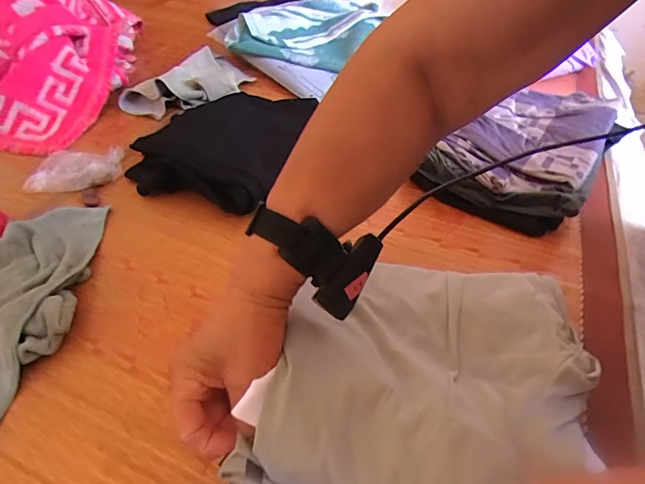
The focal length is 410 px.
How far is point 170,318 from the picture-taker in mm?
454

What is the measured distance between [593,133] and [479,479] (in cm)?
53.8

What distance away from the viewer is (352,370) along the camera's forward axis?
0.981 feet

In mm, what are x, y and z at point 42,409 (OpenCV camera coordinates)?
(-260, 155, 377)

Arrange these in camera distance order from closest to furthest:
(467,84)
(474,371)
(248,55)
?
1. (467,84)
2. (474,371)
3. (248,55)

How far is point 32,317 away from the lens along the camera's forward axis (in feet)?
1.33

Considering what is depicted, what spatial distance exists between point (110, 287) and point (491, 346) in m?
0.42

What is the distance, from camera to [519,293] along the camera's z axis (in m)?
0.39

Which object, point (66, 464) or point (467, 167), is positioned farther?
point (467, 167)

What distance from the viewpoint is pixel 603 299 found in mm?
477

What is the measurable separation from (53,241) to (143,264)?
0.11 metres

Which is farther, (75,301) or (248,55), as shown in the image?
(248,55)

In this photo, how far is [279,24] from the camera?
36.19 inches

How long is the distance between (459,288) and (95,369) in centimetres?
37.0

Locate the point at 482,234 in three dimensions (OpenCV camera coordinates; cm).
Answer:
(21.4, -1.0, 54.3)

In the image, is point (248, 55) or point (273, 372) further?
point (248, 55)

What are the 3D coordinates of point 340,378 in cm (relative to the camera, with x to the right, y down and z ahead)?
(1.3, 9.6, 28.7)

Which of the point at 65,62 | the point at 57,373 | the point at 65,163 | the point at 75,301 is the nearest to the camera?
the point at 57,373

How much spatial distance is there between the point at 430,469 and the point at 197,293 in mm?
317

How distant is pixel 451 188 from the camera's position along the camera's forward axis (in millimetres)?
560

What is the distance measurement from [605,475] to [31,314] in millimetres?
497

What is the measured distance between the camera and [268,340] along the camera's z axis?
10.84 inches

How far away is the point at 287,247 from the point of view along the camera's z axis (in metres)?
0.28
